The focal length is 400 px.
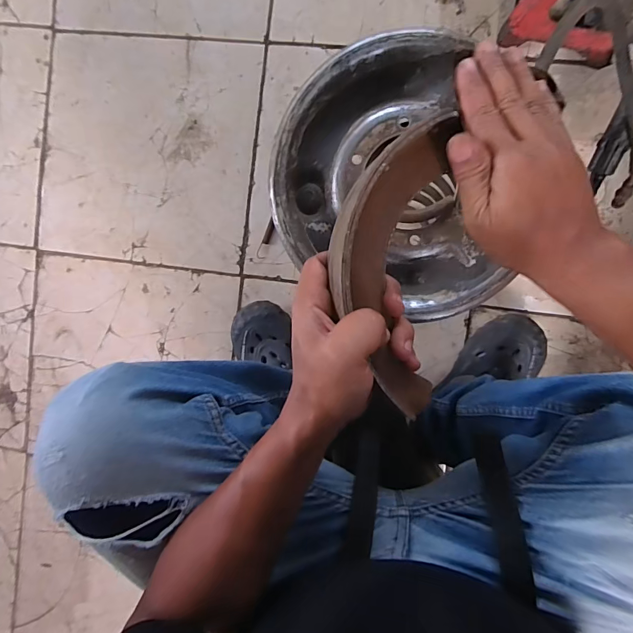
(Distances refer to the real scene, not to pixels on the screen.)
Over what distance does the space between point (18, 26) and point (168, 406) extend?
2.773 ft

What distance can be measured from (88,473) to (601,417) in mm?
407

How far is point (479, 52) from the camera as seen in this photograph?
0.902 feet

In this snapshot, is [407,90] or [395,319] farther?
[407,90]

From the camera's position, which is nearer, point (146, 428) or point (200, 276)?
point (146, 428)

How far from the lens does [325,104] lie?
1.296ft

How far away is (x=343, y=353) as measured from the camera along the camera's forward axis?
23.7 cm

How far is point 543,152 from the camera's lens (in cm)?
25.5

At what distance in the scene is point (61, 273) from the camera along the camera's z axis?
76.3 cm

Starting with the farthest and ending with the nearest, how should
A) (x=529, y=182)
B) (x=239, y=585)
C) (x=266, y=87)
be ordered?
1. (x=266, y=87)
2. (x=239, y=585)
3. (x=529, y=182)

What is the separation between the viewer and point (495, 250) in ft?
0.892

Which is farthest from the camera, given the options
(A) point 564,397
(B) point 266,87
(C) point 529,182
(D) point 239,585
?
(B) point 266,87

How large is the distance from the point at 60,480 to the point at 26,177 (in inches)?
27.72

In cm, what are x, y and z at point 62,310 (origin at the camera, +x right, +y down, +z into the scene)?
(-48.7, -1.2, 77.1)

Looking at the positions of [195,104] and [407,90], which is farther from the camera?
[195,104]

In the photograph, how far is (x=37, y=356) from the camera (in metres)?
0.784

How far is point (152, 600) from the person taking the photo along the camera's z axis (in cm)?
29.0

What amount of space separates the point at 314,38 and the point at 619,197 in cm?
53.7

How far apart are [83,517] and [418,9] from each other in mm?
826

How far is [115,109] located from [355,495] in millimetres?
764

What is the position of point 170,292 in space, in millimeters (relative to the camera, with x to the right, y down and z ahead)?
(-269, -45, 742)

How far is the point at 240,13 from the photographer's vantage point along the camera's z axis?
69.7cm

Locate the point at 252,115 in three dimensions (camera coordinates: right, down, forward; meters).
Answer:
(-0.111, -0.351, 0.703)
